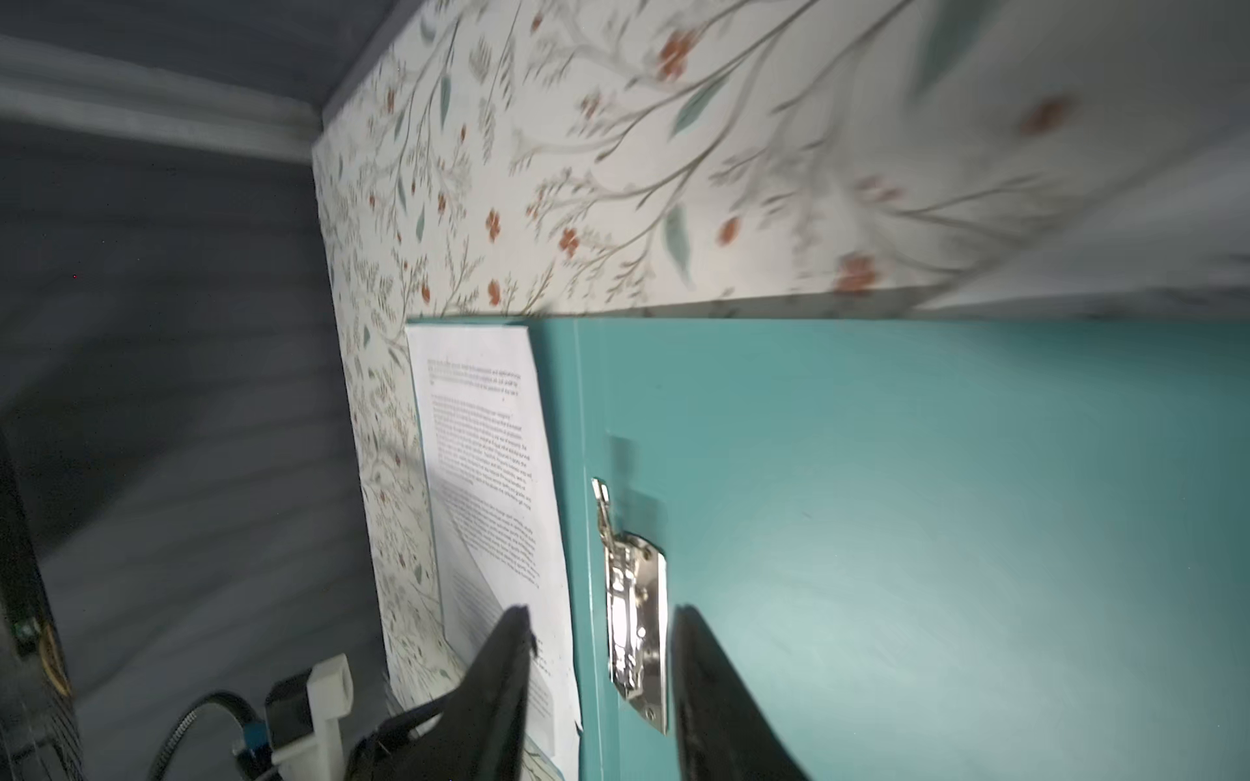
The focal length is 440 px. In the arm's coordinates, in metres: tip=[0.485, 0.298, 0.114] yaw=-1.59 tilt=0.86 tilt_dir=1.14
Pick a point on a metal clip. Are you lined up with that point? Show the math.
Metal clip: pixel (635, 565)
Spot straight below the gripper: (795, 492)
Gap right in the image ~ -0.079 m
Gap up in the image ~ -0.061 m
Image right, in the arm's axes = (cos(yaw), sin(yaw)) = (cos(-1.59), sin(-1.59)) = (-0.019, -1.000)
Image up, in the arm's axes = (-sin(yaw), cos(yaw)) = (1.000, -0.019)
Move = gap right * image right + gap up * image up = -0.079 * (-0.019, -1.000) + (-0.061) * (1.000, -0.019) = (-0.059, 0.080) m
Goal = tip + move = (0.485, 0.298) + (-0.059, 0.080) = (0.426, 0.378) m
Length of the move = sqrt((-0.059)**2 + 0.080**2) = 0.099 m
Lined up (within 0.02 m)? 0.099 >= 0.02, so no
